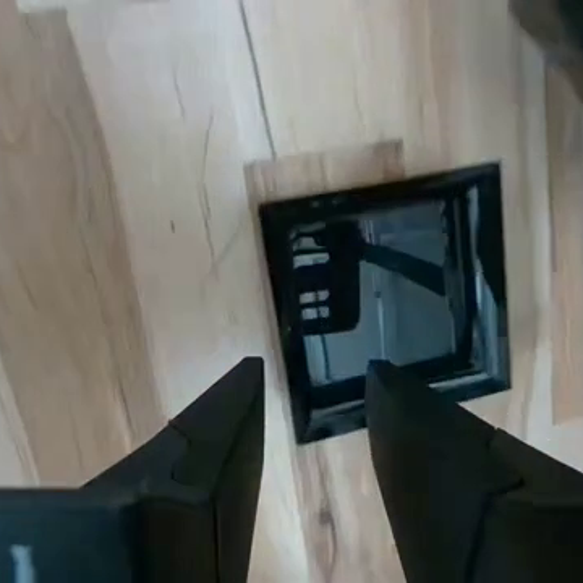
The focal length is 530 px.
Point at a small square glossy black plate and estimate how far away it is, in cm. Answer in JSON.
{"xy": [405, 292], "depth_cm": 15.0}
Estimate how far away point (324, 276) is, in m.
0.144
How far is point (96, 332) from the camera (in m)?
0.135
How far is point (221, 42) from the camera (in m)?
0.128
